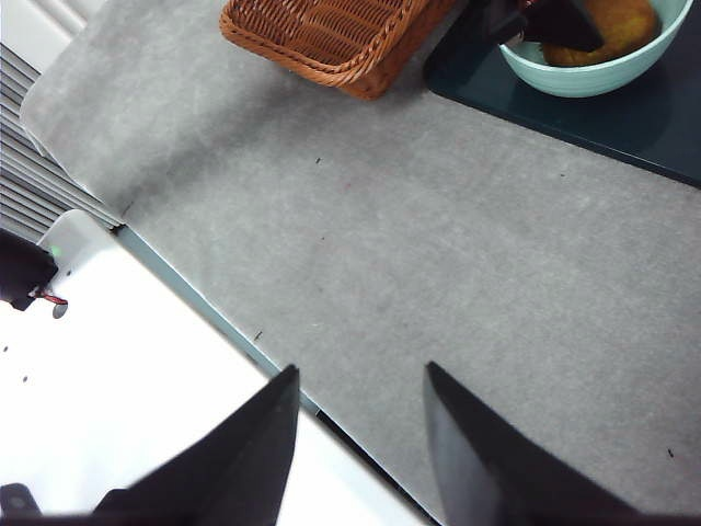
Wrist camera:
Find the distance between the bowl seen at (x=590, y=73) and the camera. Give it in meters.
0.298

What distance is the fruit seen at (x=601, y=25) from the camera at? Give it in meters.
0.316

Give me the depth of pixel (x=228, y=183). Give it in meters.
0.459

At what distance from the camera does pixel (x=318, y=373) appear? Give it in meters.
0.350

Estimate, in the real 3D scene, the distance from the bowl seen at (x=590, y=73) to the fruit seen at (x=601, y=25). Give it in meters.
0.044

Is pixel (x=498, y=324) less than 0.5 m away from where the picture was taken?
yep

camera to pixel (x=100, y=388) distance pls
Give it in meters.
0.418

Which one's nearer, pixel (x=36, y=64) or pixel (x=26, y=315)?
pixel (x=26, y=315)

